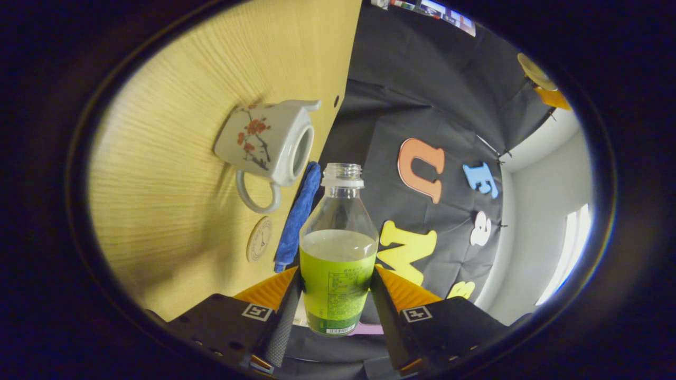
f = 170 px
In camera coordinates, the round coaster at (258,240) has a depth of 27.0cm.
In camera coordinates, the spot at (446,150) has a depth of 93.4cm.
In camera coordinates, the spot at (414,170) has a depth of 83.5cm.
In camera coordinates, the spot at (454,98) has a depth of 71.4cm.
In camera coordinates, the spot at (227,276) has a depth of 17.6cm.
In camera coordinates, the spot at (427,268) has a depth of 73.2cm.
